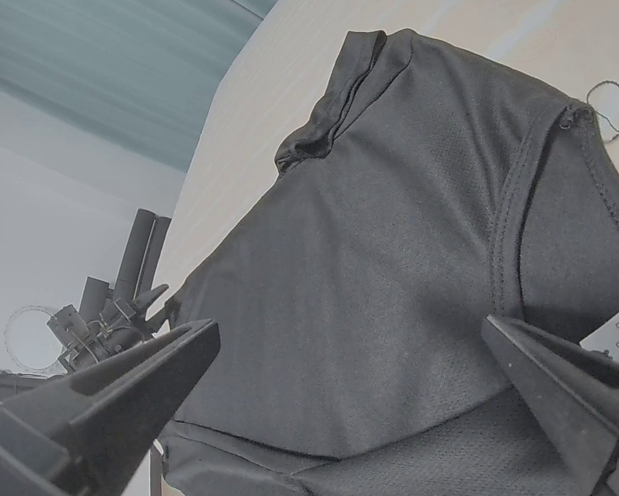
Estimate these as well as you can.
Which has more distance from the camera: point <309, 199> or point <465, 129>?
That would be point <309, 199>.
Point <266, 419>: less than 510 millimetres from camera? (Y/N)
Y.
Find the distance between point <266, 419> and point <309, 199>. In mm, please.
About 174 millimetres, straight-line.
What is the distance between point <386, 184> and point <450, 261>, measured point to point? In mm, please.
About 67 millimetres.
how far between point <111, 178> and point <465, 129>
In mm, please.
I get 2650 millimetres.
What depth does the camera see point <111, 178> at? In mm, please.
Its depth is about 2098 millimetres.
Which would the camera see as farther away: point <160, 123> or point <386, 184>?
That's point <160, 123>.
how far away is point <450, 261> from the camera in this shot
In mm, please.
Point <450, 261> sits about 121 millimetres away.
